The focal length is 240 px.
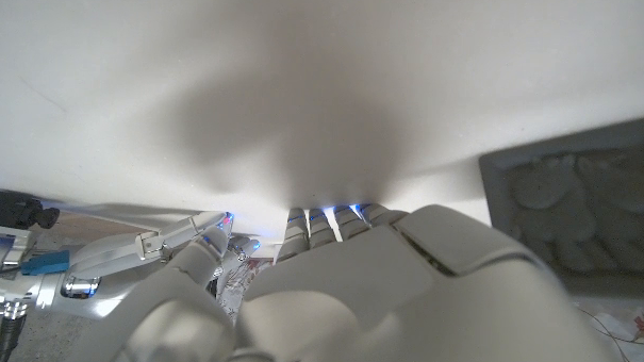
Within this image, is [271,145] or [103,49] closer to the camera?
[103,49]

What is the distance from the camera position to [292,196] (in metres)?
0.143

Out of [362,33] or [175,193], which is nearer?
[362,33]

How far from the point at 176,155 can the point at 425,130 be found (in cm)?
11.0

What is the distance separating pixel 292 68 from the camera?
65 millimetres

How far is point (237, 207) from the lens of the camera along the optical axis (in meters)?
0.168

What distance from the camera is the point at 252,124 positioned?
8.6cm

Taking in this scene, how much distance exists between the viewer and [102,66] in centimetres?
7.0

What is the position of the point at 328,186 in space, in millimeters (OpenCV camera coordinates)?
(3, 3, 129)

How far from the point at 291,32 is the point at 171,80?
4.1 cm

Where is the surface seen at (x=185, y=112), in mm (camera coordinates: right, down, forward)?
(-48, -22, 83)

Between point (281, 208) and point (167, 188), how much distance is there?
76 millimetres

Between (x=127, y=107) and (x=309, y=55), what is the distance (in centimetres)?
7.1

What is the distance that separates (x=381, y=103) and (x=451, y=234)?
0.040m

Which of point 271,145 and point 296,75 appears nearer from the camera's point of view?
point 296,75

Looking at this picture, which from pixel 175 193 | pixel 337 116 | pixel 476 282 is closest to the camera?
pixel 476 282

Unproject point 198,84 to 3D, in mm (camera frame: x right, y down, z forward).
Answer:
(-38, -27, 72)

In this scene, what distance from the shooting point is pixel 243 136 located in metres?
0.093

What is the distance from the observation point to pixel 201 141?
0.098 metres

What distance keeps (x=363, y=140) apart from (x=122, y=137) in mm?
106

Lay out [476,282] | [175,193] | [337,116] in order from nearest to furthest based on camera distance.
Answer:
[476,282] → [337,116] → [175,193]

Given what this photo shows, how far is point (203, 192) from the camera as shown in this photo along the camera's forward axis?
0.149 m

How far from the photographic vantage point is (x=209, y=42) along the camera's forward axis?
6.0 centimetres
